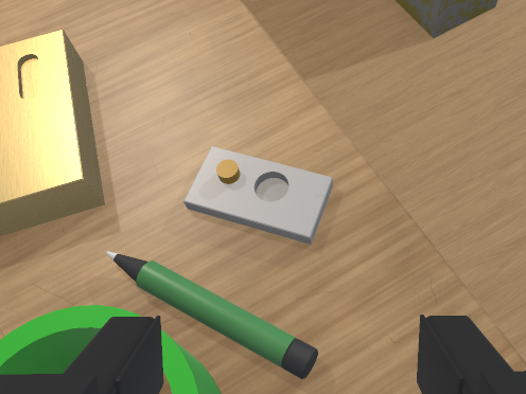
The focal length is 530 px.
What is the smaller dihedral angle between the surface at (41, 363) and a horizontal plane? 90 degrees
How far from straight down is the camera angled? 30 degrees
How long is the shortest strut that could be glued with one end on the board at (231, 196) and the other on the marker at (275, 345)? 3.3 centimetres
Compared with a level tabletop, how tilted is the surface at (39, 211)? 90 degrees
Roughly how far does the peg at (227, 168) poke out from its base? 0.6 centimetres
